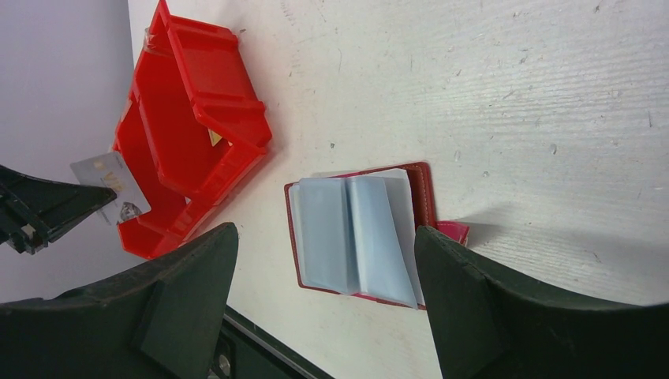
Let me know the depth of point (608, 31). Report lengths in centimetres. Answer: About 15.9 cm.
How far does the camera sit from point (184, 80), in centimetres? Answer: About 30.9 cm.
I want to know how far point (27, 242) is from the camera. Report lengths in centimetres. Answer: About 32.5 cm.
